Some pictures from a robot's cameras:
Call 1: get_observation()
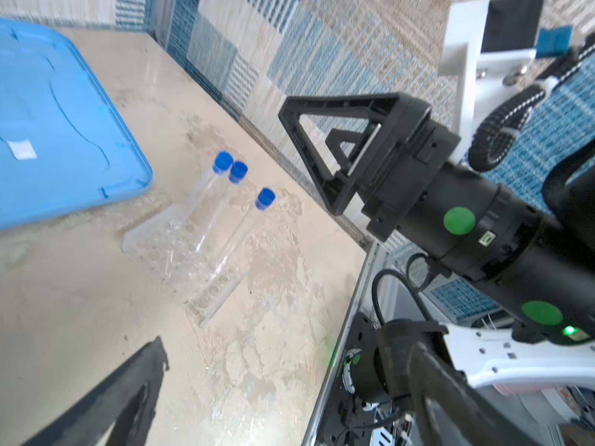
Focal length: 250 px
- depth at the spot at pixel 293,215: 20.0 inches
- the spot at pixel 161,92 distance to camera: 19.0 inches
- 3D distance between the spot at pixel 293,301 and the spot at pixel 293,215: 6.7 inches
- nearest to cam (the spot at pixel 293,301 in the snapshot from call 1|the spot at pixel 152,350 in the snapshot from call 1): the spot at pixel 152,350 in the snapshot from call 1
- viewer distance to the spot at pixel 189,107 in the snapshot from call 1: 19.9 inches
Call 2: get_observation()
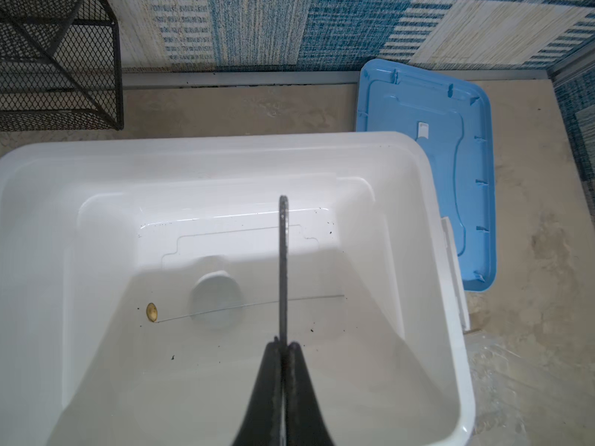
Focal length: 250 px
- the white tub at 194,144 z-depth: 7.1 inches
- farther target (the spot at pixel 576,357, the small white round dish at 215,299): the spot at pixel 576,357
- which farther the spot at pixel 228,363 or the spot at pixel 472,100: the spot at pixel 472,100
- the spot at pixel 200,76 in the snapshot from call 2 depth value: 15.0 inches
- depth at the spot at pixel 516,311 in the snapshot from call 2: 16.8 inches
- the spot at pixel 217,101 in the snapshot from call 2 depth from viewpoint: 14.4 inches
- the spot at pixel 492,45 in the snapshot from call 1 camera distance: 5.6 inches
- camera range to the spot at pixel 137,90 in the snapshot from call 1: 17.7 inches
